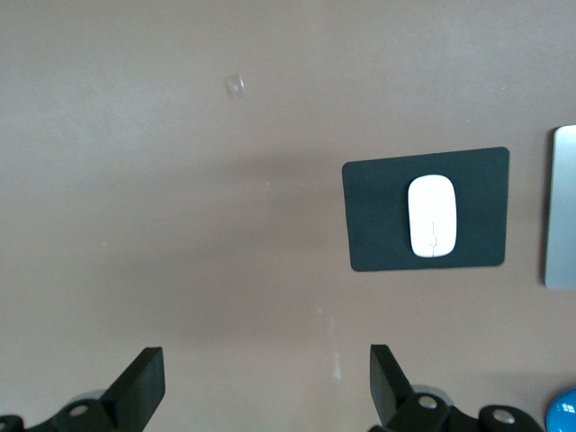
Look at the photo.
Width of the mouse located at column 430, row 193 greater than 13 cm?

No.

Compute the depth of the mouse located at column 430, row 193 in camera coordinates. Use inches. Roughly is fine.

Around 18 in.

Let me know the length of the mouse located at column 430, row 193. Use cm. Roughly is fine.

Around 11 cm.

